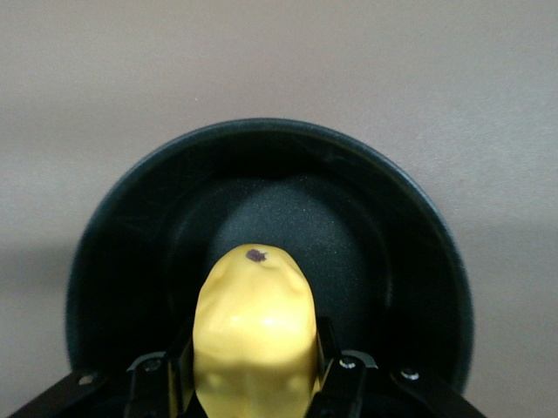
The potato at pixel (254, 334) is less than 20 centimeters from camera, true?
yes
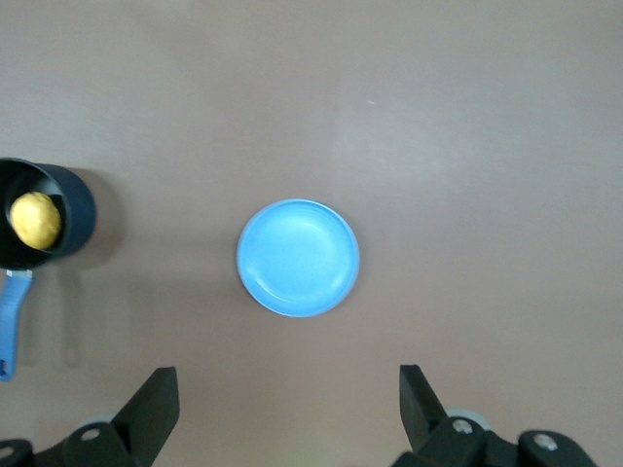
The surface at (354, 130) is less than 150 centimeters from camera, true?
yes
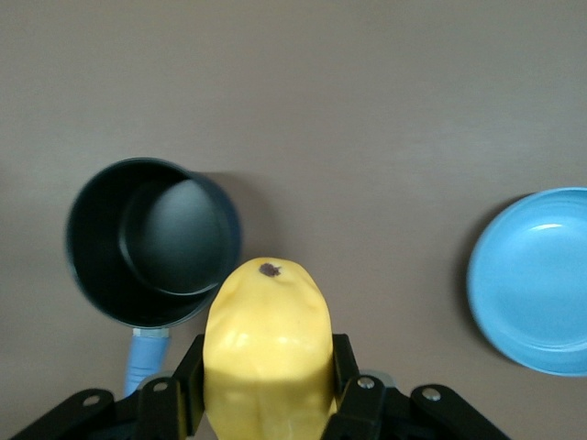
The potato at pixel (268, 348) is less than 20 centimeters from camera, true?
yes
